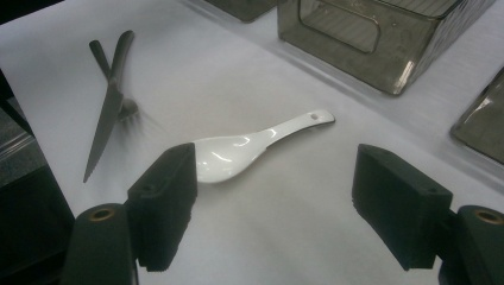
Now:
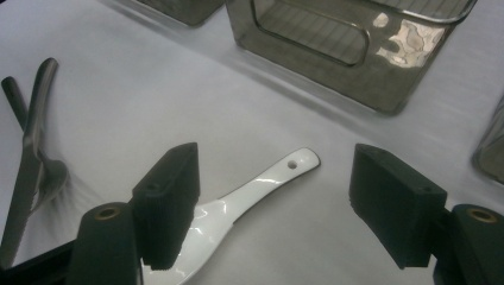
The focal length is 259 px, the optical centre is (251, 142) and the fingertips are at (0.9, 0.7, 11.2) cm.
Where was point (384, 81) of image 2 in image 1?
[390, 69]
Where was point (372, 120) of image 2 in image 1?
[378, 99]
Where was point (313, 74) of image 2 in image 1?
[336, 61]
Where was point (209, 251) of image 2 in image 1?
[244, 166]
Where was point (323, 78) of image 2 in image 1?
[344, 65]
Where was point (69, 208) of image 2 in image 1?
[138, 132]
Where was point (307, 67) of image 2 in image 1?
[332, 55]
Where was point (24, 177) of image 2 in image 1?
[109, 103]
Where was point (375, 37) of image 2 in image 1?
[385, 29]
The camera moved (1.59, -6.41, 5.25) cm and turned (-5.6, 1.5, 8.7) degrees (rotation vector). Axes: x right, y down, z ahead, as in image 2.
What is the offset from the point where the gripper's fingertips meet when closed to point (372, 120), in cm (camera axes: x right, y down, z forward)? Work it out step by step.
Same point in image 1: (378, 99)
Lens distortion: small
Corrected for the turn = (378, 99) rotated by (5.6, -1.5, -8.7) degrees = (363, 55)
Disparity in y = 55 − 120 = -65 px
Pixels from centre = 55 − 142 = -87 px
Depth = (focal length × move down − pixels from centre × move ahead) / disparity = (259 × (-6.41) − (-87) × 5.25) / (-65) = (-1660.19 − (-456.75)) / (-65) = -1203.44 / (-65) = 18.5 cm
Right of the camera = (x − centre x) × depth / focal length = (372 − 251) × 18.5 / 259 = 8.6 cm
Down from the camera = (y − centre y) × depth / focal length = (120 − 142) × 18.5 / 259 = -1.6 cm
From the fingertips = (right, down, depth) − fingertips = (8.6, -1.6, 18.5) − (0.9, 0.7, 11.2) = (7.7, -2.3, 7.3) cm
Between the fingers? no
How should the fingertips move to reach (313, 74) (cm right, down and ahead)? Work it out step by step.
Same point in image 1: (336, 61)
Lens distortion: small
Corrected for the turn = (336, 61) rotated by (5.6, -1.5, -8.7) degrees = (316, 21)
Disparity in y = 21 − 74 = -53 px
Pixels from centre = 21 − 142 = -121 px
Depth = (focal length × move down − pixels from centre × move ahead) / disparity = (259 × (-6.41) − (-121) × 5.25) / (-53) = (-1660.19 − (-635.25)) / (-53) = -1024.94 / (-53) = 19.3 cm
Right of the camera = (x − centre x) × depth / focal length = (313 − 251) × 19.3 / 259 = 4.6 cm
Down from the camera = (y − centre y) × depth / focal length = (74 − 142) × 19.3 / 259 = -5.1 cm
From the fingertips = (right, down, depth) − fingertips = (4.6, -5.1, 19.3) − (0.9, 0.7, 11.2) = (3.7, -5.8, 8.1) cm
Between the fingers? no
